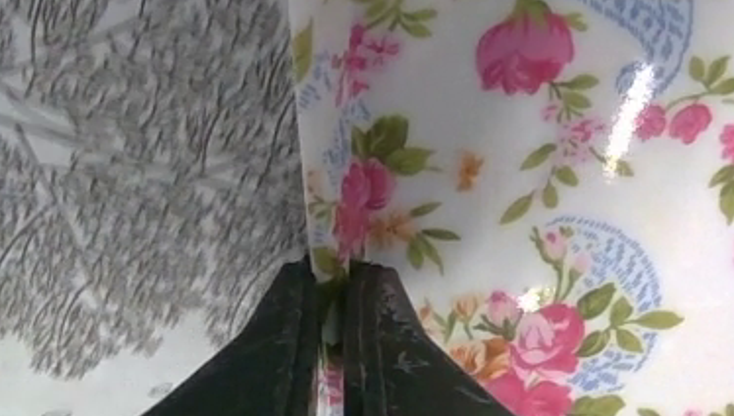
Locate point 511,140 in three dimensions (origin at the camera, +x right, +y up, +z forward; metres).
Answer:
(0.024, 0.012, 0.143)

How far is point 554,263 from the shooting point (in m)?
0.16

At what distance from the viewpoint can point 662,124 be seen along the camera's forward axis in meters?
0.14

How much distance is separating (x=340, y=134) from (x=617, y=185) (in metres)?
0.05

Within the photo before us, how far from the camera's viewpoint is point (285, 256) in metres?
0.15

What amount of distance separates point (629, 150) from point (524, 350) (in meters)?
0.04

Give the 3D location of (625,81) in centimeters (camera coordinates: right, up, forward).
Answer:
(4.3, 2.1, 14.0)

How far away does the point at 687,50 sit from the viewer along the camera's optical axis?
0.453 feet

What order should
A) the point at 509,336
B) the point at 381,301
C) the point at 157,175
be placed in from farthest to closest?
the point at 509,336
the point at 157,175
the point at 381,301

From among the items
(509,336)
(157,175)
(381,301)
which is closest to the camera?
(381,301)

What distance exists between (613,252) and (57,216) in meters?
0.10

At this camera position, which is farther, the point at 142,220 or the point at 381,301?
the point at 142,220

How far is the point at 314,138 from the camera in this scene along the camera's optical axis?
0.14 m

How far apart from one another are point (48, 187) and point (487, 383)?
91 millimetres

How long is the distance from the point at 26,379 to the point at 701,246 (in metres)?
0.13

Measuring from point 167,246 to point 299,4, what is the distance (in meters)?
0.05

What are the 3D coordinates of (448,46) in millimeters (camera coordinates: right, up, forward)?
(13, 26, 134)

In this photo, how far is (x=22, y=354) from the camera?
0.15 m

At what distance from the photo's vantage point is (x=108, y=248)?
14.6 centimetres

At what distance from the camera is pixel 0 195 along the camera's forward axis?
0.14 meters

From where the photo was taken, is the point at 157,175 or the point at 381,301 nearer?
the point at 381,301

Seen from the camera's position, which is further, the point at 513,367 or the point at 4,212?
the point at 513,367

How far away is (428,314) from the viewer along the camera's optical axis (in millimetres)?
159
